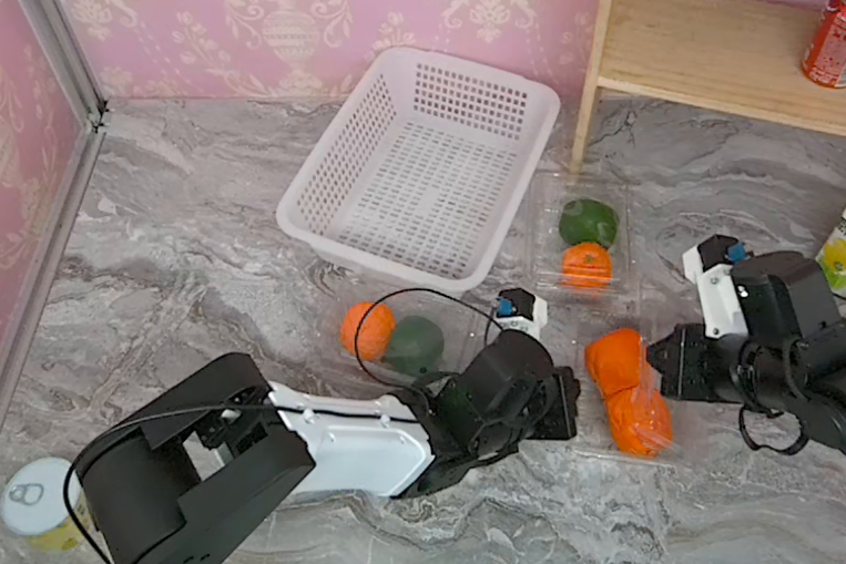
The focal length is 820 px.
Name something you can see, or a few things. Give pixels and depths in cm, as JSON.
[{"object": "red soda can", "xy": [844, 34], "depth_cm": 88.3}, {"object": "white plastic basket", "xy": [427, 165], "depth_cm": 114.2}, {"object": "wooden shelf", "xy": [663, 49], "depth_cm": 99.7}]
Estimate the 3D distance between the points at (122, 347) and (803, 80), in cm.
85.8
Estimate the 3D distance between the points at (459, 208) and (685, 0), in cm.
39.6
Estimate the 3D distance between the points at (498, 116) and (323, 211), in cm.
28.0
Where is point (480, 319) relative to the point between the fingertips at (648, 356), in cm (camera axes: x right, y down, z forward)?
-16.7, -3.9, -1.5
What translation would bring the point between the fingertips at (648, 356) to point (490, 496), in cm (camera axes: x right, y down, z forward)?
-15.3, 15.9, 5.1
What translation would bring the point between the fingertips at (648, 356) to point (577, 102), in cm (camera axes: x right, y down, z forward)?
-4.0, -26.9, 18.7
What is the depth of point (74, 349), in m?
0.978
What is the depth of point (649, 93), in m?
0.960
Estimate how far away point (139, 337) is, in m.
0.988
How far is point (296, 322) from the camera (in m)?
0.999
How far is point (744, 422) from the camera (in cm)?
70.6
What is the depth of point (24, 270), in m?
1.098
